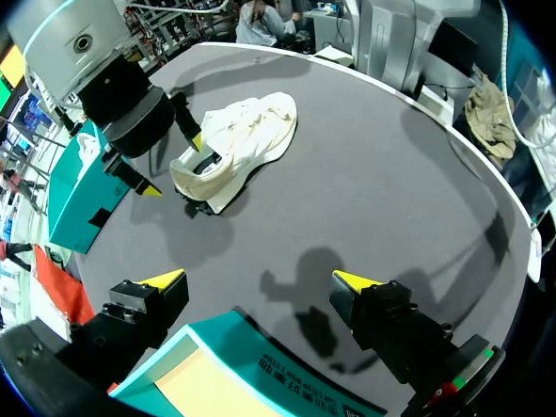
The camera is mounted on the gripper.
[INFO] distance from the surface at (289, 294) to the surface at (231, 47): 35.9 inches.
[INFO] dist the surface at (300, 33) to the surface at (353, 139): 87.5 inches.
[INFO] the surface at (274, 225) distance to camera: 12.9 inches.
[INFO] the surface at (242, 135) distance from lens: 11.5 inches.
